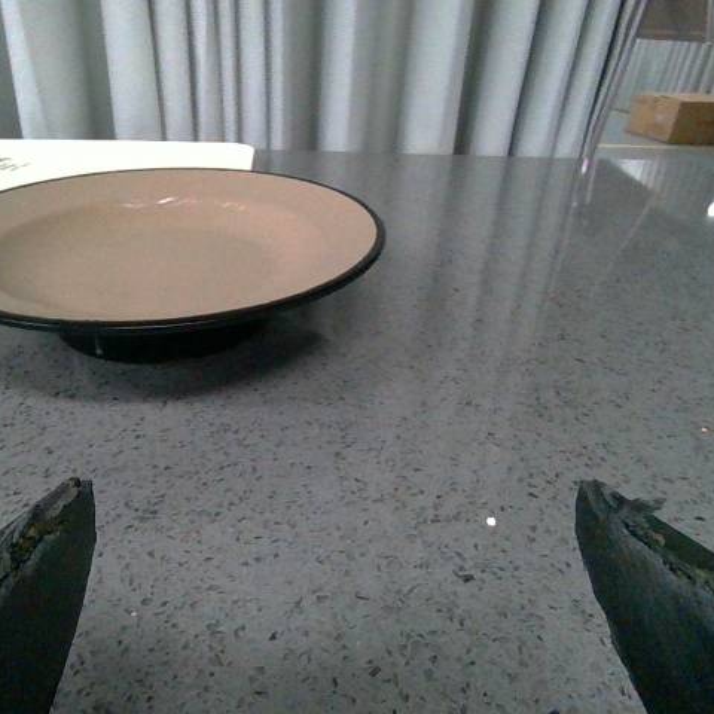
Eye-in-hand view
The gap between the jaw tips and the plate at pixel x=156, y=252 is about 26.9 cm.
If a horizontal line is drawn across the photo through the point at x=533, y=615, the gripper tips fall above it.
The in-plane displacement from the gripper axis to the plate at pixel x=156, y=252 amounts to 7.7 cm to the left and 4.6 cm down.
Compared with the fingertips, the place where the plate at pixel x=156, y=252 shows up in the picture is higher.
